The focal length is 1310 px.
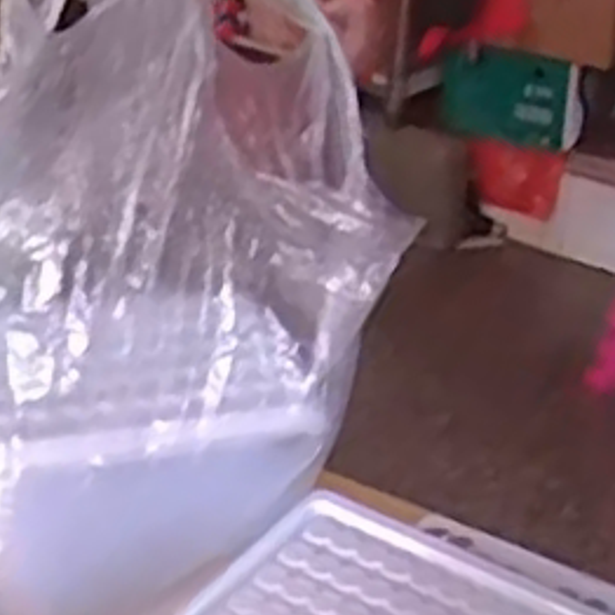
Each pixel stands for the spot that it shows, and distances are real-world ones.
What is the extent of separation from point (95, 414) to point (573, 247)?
2.225m

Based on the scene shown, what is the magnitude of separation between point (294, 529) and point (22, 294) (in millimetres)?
146

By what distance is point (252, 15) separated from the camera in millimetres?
2595

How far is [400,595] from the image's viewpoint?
0.464m

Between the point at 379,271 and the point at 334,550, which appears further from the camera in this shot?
the point at 334,550

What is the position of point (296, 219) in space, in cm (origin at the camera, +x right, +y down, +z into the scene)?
(-0.3, -2.8, 42.3)

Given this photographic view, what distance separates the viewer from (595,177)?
2476mm

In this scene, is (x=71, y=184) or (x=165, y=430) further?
(x=165, y=430)

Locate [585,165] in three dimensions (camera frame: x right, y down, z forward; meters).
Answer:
(0.540, -0.275, 2.529)

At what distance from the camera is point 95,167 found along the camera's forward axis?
1.319ft

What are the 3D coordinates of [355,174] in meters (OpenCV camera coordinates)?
(0.017, -0.045, 0.451)

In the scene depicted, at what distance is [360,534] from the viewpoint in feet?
1.614

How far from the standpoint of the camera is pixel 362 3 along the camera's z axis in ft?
8.182

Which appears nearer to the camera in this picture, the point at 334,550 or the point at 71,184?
the point at 71,184

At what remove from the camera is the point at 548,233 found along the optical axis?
260.5 cm

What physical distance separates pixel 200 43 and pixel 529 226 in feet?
7.379

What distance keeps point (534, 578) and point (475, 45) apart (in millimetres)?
2051

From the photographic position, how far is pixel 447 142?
2.552 metres

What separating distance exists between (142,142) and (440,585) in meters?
0.190

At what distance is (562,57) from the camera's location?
2.494 metres

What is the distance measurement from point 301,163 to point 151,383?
9.9 centimetres
